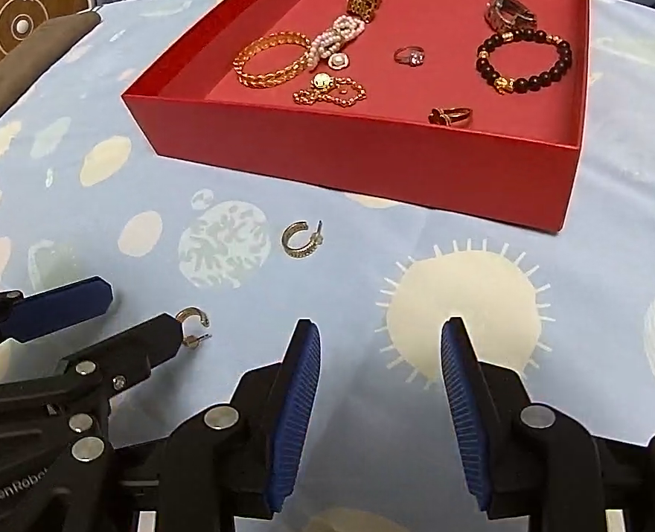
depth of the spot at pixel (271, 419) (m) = 0.084
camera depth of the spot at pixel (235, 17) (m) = 0.292
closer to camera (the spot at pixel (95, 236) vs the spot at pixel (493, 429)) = spot at pixel (493, 429)
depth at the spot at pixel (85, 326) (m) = 0.213
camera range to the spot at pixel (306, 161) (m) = 0.211
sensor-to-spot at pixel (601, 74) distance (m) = 0.218
